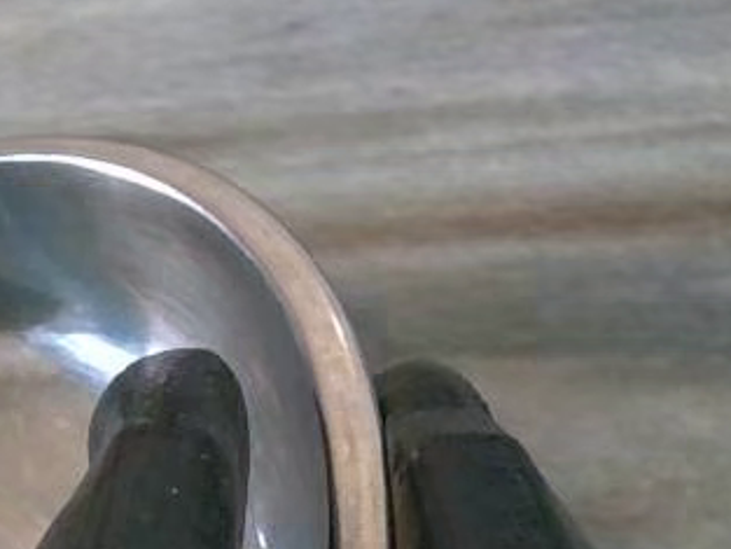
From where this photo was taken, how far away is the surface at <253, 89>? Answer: approximately 0.177 meters
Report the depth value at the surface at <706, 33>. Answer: approximately 0.159 meters
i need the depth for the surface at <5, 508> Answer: approximately 0.139 meters
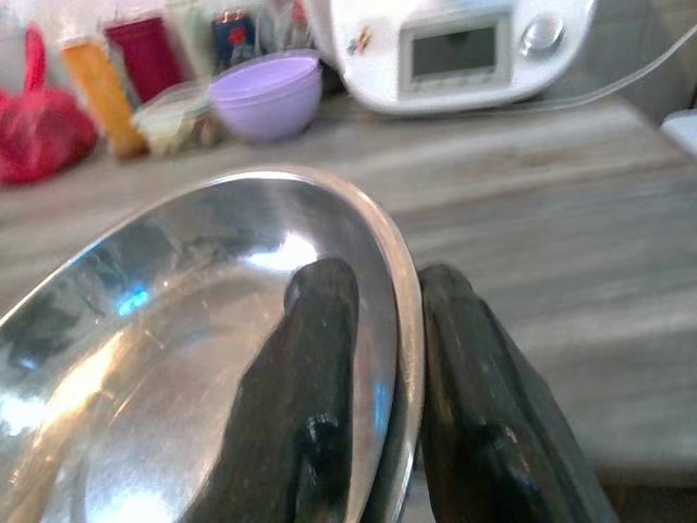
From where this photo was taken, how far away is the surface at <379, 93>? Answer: approximately 0.481 meters
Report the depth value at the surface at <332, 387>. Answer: approximately 0.062 meters
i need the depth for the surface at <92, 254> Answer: approximately 0.168 meters
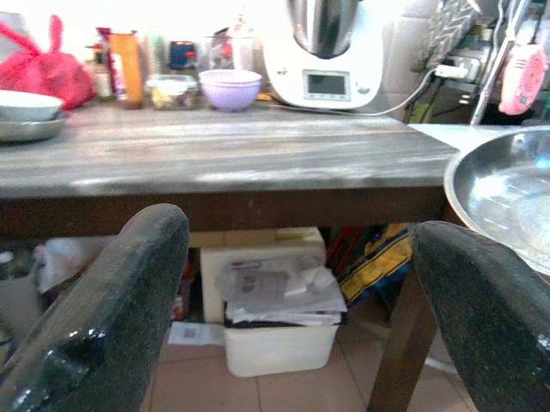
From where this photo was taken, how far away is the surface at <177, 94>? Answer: approximately 0.764 meters
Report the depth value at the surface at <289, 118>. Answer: approximately 0.767 meters
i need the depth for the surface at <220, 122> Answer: approximately 0.706 meters
